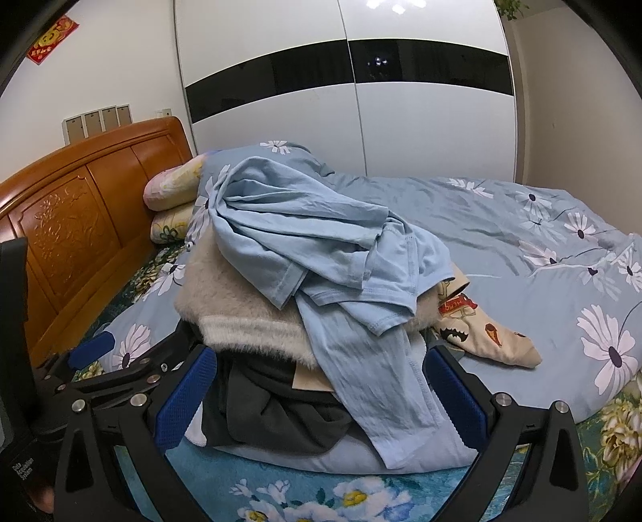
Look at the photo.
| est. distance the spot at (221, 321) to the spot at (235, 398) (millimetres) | 89 |
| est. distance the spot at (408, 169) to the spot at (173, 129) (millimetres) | 1147 |
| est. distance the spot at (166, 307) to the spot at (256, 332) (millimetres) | 324 |
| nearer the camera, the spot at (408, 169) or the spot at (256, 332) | spot at (256, 332) |
